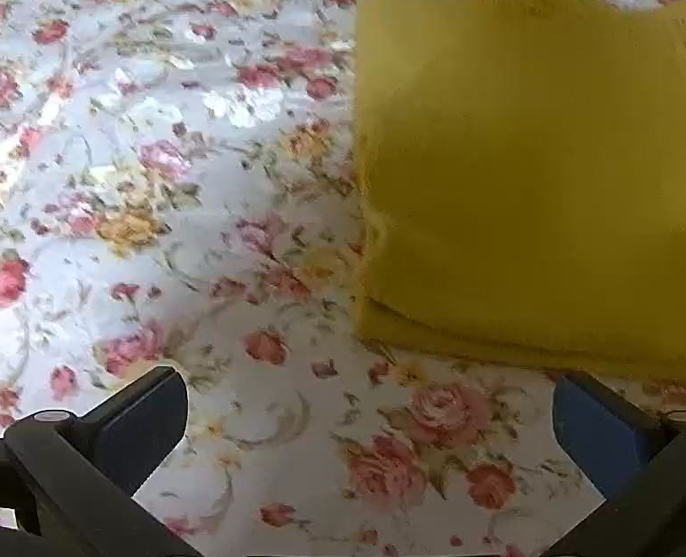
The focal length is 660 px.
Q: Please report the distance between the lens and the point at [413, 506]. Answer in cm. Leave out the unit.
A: 19.8
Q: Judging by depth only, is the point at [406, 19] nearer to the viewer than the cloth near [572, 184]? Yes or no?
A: No.
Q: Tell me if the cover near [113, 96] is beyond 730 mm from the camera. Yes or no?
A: No.
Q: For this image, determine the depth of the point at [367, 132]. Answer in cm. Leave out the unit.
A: 26.7
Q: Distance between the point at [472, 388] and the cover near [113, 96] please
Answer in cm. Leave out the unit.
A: 22.4
